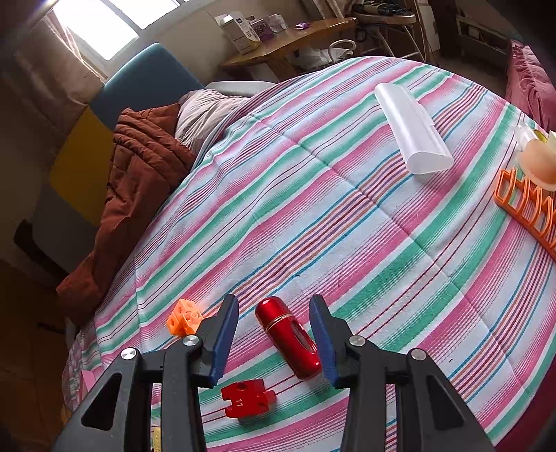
camera range to point (422, 396) (m):
0.042
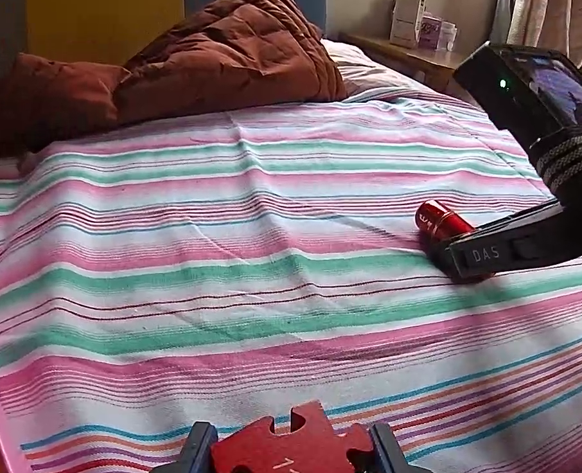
camera range to point (229, 334) (m):
0.181
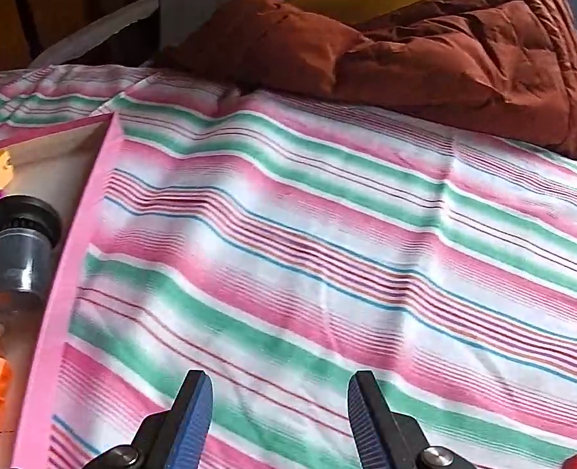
camera range to point (394, 363) (m):
0.194
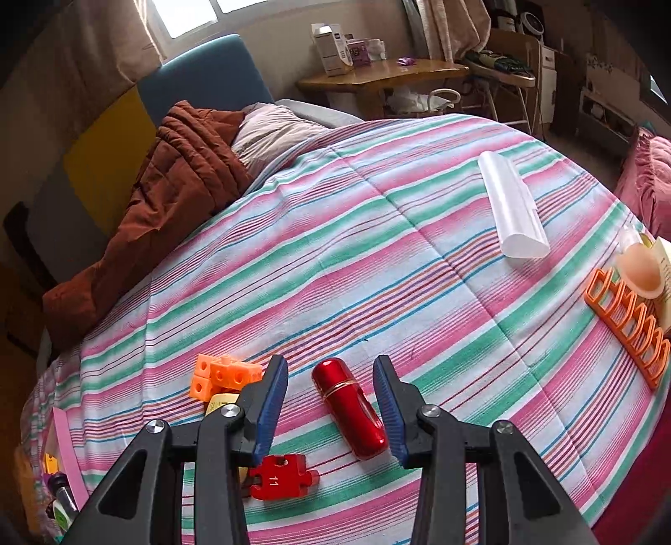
camera range to point (526, 249) (m):
0.175
